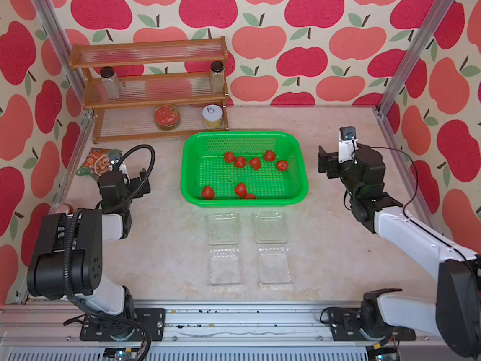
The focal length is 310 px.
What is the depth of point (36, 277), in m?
0.448
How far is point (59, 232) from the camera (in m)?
0.525
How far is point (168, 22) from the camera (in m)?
0.998
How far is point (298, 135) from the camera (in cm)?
114.7
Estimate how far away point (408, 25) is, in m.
0.999
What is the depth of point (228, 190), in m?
0.998
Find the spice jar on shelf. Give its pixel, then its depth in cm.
(217, 72), 100.2 cm
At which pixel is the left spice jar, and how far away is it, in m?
(108, 75), 0.983 m
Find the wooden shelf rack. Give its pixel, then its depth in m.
(134, 90), 1.168 m
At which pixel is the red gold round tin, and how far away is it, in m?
(166, 117), 1.138 m
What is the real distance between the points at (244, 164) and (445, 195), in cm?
61.1
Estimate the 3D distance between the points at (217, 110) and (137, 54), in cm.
34.4
